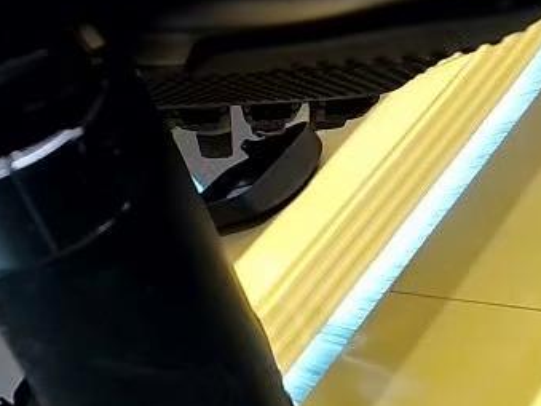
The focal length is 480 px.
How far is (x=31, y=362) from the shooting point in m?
0.057

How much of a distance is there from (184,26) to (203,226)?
0.026 m

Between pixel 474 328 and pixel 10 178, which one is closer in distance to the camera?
pixel 10 178

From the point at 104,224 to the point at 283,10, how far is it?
30mm

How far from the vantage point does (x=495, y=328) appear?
0.617m

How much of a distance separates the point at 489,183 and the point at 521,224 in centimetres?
15.0

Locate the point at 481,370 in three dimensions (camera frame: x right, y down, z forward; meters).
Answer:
(0.239, 0.192, 0.582)

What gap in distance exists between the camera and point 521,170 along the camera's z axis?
0.839 m

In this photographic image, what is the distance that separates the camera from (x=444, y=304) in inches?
27.99

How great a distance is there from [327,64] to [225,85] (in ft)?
0.043

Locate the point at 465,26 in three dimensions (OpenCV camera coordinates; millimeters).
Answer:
(20, -19, 55)

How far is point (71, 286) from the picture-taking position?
5.3cm

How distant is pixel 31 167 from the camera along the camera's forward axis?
0.049m

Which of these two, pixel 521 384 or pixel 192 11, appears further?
pixel 521 384

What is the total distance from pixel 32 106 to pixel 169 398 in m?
0.040

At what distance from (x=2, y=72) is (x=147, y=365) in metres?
0.038

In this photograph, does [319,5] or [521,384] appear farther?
[521,384]

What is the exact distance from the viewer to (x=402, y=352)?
27.14 inches

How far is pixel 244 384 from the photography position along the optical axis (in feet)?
0.214

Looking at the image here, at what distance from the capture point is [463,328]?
0.650m

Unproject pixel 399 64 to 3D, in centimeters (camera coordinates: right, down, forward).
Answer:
(1.6, -1.7, 6.3)
